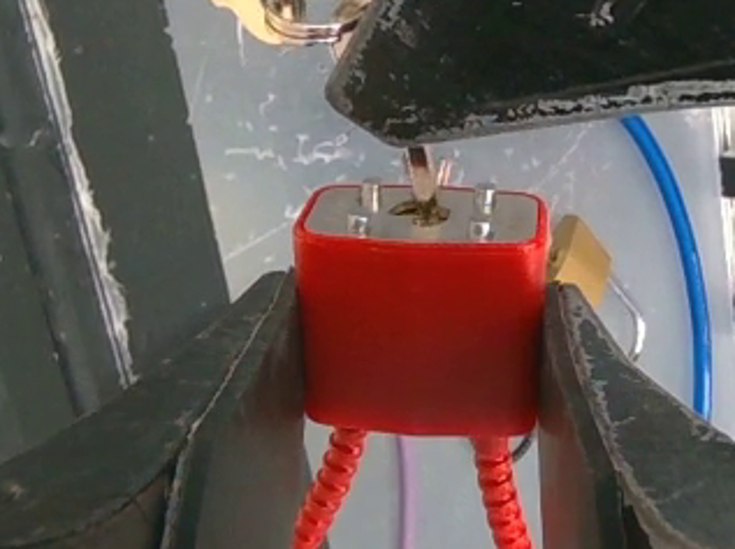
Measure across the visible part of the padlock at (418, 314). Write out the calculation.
Real size: about 3.1 cm
Edges: (413, 434), (423, 205)
Size in the image = sqrt((423 - 413)^2 + (434 - 205)^2) = 229 px
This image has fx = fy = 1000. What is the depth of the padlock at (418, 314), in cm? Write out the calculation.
Distance = focal length * real size / size in the image = 1000 * 3.1 / 229 = 13.5 cm
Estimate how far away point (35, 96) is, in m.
0.333
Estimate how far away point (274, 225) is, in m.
0.407
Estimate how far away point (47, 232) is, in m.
0.337
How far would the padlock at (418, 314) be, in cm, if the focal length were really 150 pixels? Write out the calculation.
Distance = focal length * real size / size in the image = 150 * 3.1 / 229 = 2.0 cm
